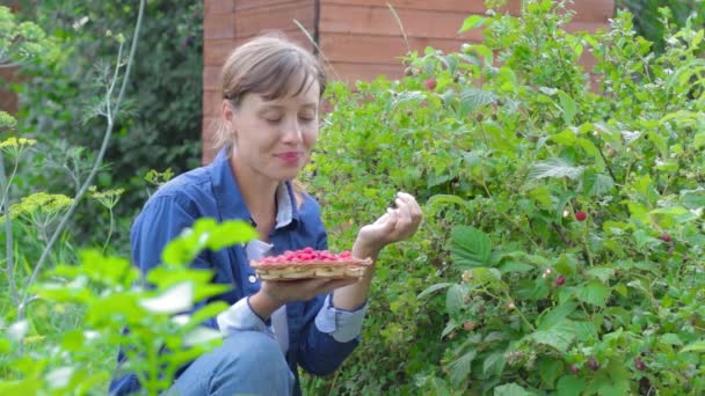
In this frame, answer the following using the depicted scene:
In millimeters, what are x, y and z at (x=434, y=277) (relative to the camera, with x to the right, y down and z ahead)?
(191, 186, 2848)

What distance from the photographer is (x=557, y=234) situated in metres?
2.75

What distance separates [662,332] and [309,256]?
708mm

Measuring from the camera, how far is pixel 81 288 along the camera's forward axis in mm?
722

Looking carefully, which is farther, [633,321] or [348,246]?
[348,246]

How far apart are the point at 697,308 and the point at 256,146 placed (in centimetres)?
100

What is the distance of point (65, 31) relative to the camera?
23.9 ft

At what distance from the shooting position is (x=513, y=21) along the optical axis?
292 centimetres

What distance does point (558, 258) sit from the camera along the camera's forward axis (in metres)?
2.52

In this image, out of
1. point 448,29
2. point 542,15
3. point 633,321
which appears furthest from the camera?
point 448,29

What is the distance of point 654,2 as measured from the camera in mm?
6141

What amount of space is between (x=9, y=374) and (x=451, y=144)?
1.98 metres

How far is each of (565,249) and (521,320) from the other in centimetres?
20

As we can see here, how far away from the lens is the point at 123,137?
6941mm

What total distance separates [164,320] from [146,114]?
6.29 metres

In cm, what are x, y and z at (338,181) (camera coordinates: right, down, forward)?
(-4, -4, 316)

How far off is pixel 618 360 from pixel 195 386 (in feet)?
2.73

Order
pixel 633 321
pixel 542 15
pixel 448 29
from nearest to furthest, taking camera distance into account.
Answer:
pixel 633 321
pixel 542 15
pixel 448 29

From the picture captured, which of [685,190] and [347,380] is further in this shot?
[347,380]

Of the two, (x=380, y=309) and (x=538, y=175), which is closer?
(x=538, y=175)

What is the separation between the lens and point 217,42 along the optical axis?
5.58 m

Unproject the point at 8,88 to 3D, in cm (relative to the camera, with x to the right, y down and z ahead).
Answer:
(-215, -68, 760)

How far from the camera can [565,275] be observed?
8.39ft
